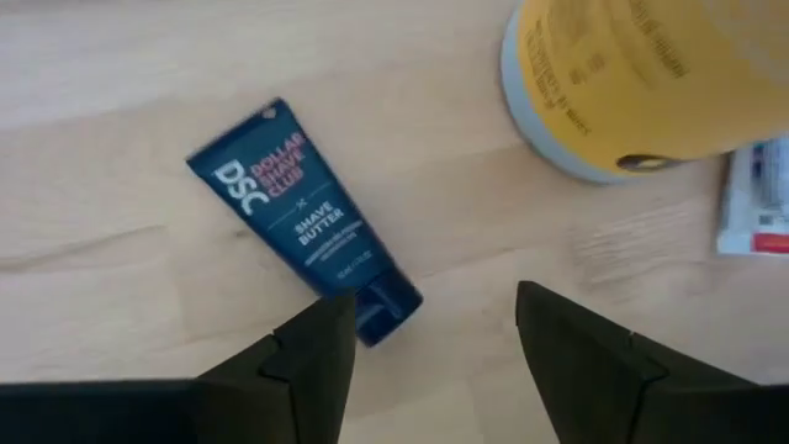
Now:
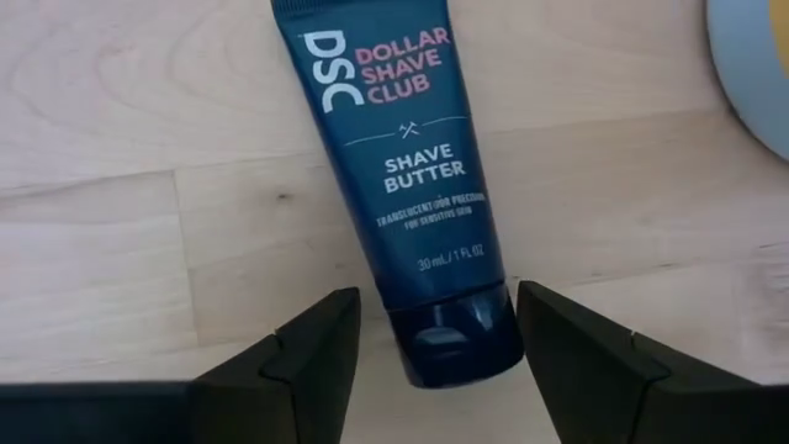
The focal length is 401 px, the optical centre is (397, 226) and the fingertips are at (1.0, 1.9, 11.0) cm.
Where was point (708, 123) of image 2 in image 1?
[517, 155]
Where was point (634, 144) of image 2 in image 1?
[462, 174]
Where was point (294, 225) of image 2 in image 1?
[249, 253]
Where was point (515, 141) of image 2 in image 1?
[376, 185]
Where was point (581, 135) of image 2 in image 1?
[422, 174]
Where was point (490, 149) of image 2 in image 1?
[359, 192]
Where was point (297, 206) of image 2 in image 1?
[249, 240]
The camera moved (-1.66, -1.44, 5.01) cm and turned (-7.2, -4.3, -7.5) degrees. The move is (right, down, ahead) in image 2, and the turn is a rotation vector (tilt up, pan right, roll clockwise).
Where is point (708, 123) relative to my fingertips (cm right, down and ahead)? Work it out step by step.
Match in image 1: (517, 155)
Lens distortion: small
With the camera's turn undone = (517, 155) rotated by (7.2, 4.3, 7.5) degrees = (567, 118)
Shift in x = 567 - 708 = -141 px
Pixels from centre = 567 - 397 = 170 px
Depth = (focal length * move right - pixels from centre * move ahead) / shift = (401 * (-1.66) - 170 * 5.01) / (-141) = (-665.66 - 851.7) / (-141) = -1517.36 / (-141) = 10.8 cm
Right of the camera = (x - centre x) * depth / focal length = (708 - 397) * 10.8 / 401 = 8.4 cm
Down from the camera = (y - centre y) * depth / focal length = (123 - 226) * 10.8 / 401 = -2.8 cm
From the fingertips = (right, down, depth) - fingertips = (8.4, -2.8, 10.8) - (1.0, 1.9, 11.0) = (7.4, -4.7, -0.2) cm
If I closed now, would that point be between the fingertips? no
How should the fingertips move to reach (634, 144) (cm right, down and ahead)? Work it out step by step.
Match in image 1: (462, 174)
Lens distortion: small
With the camera's turn undone = (462, 174) rotated by (7.2, 4.3, 7.5) degrees = (505, 132)
Shift in x = 505 - 634 = -129 px
Pixels from centre = 505 - 397 = 108 px
Depth = (focal length * move right - pixels from centre * move ahead) / shift = (401 * (-1.66) - 108 * 5.01) / (-129) = (-665.66 - 541.08) / (-129) = -1206.74 / (-129) = 9.4 cm
Right of the camera = (x - centre x) * depth / focal length = (634 - 397) * 9.4 / 401 = 5.6 cm
Down from the camera = (y - centre y) * depth / focal length = (144 - 226) * 9.4 / 401 = -1.9 cm
From the fingertips = (right, down, depth) - fingertips = (5.6, -1.9, 9.4) - (1.0, 1.9, 11.0) = (4.6, -3.8, -1.6) cm
If I closed now, would that point be between the fingertips? no
